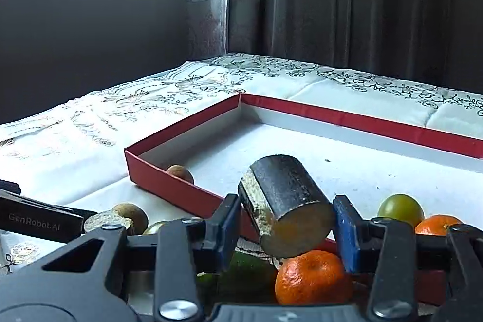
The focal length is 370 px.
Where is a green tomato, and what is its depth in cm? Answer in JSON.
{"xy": [401, 207], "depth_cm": 24.4}
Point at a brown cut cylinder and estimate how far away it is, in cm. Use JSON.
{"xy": [290, 214], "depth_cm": 12.0}
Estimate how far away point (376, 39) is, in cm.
103.4
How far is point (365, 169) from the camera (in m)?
0.345
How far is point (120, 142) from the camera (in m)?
0.398
